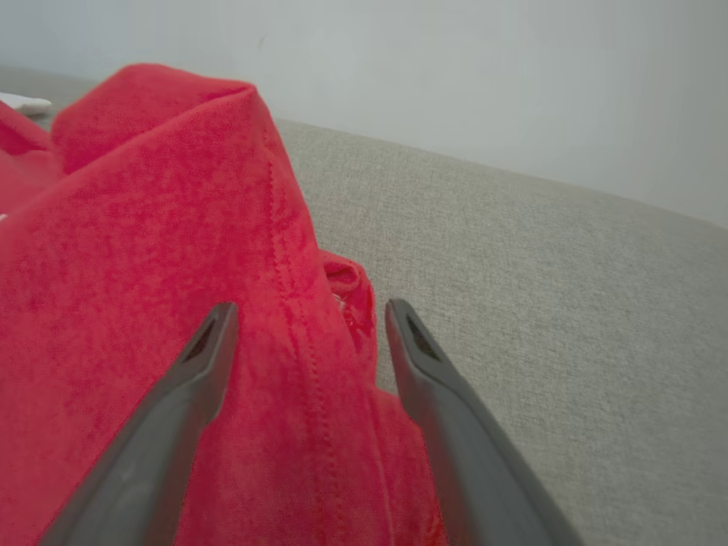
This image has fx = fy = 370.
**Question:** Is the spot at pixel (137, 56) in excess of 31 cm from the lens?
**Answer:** yes

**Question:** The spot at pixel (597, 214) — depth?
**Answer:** about 27.1 cm

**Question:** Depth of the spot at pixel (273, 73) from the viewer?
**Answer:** about 42.4 cm

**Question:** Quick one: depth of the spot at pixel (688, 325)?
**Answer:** about 20.0 cm

